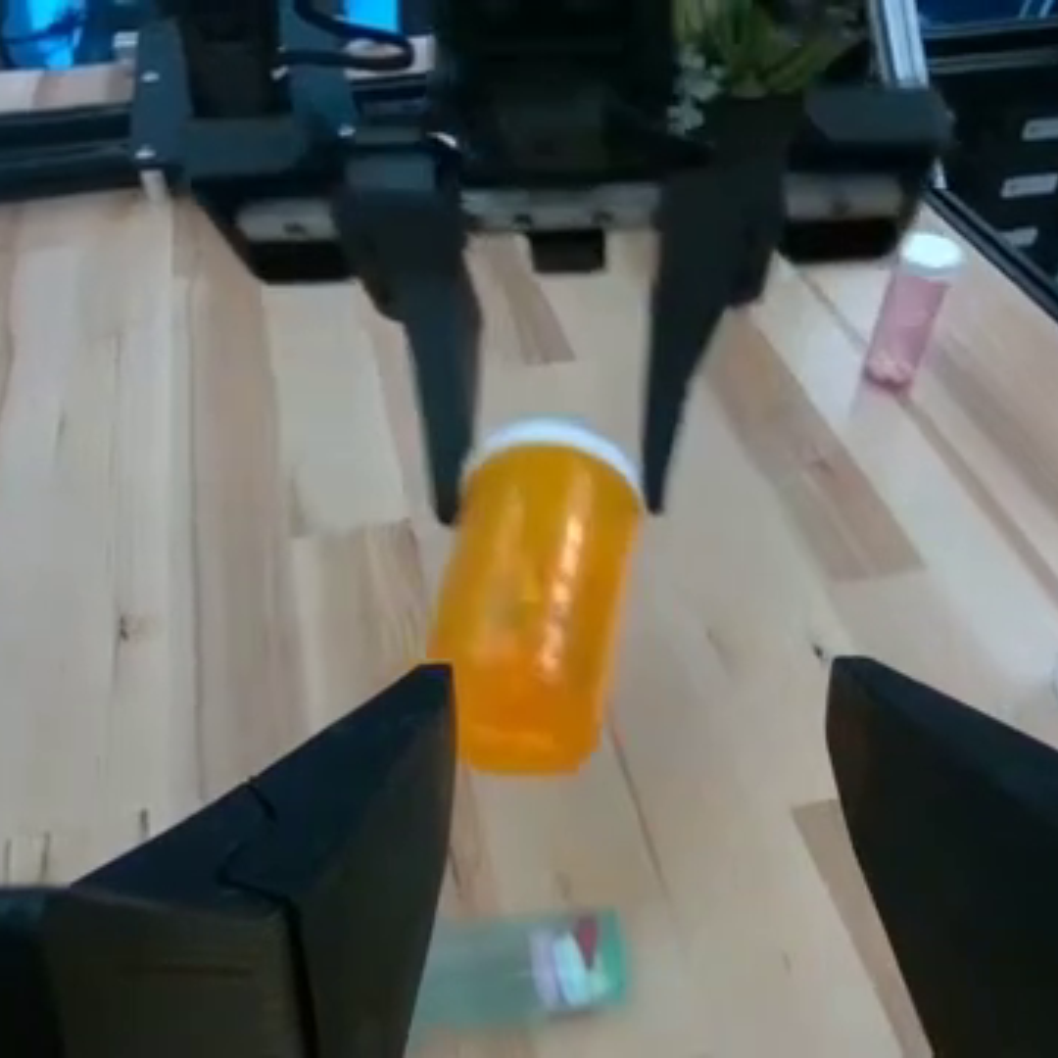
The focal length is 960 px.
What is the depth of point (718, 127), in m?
0.502
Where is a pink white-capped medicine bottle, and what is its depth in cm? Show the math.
Pixel: (933, 260)
Endpoints: (887, 385), (937, 235)
Size in the image = √((937 - 887)² + (385 - 235)²) = 158 px
True size ≈ 6.5 cm
Distance from the camera = focal length × true size / size in the image = 960 × 6.5 / 158 = 39.5 cm
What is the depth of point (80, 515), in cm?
35.5
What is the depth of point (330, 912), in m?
0.065
